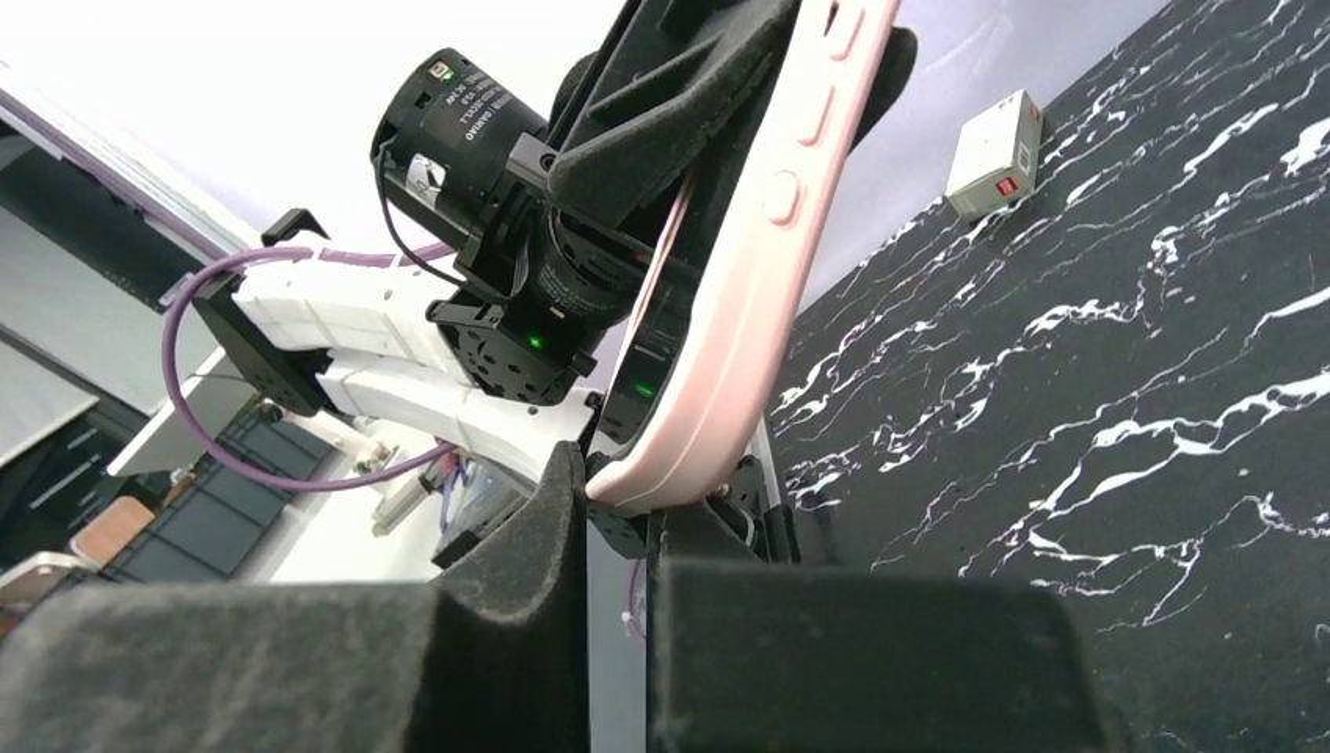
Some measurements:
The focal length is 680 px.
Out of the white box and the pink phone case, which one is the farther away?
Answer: the white box
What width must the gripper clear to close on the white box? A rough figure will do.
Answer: 0.09 m
